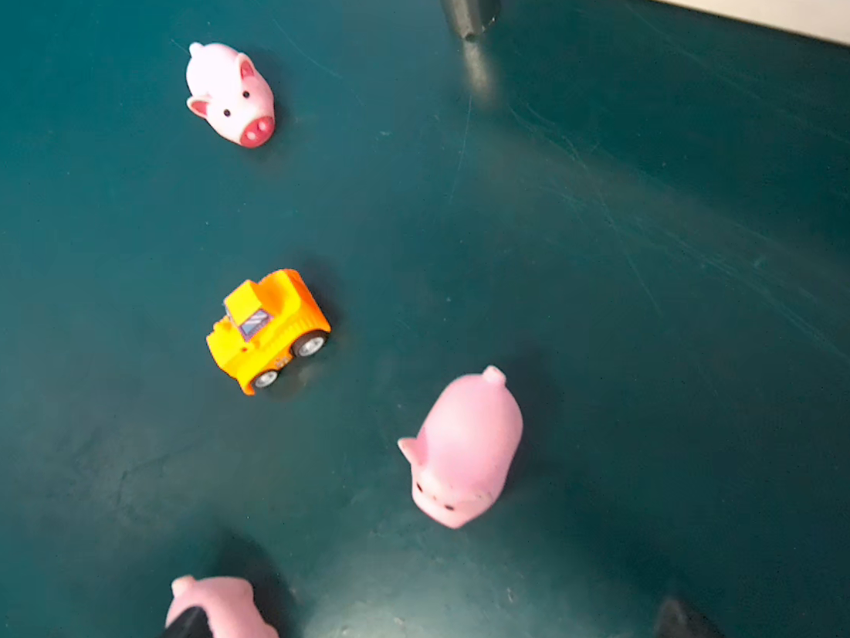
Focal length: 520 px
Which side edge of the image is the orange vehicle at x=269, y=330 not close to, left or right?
right

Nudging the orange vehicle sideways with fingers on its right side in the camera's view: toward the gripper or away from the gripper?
away from the gripper

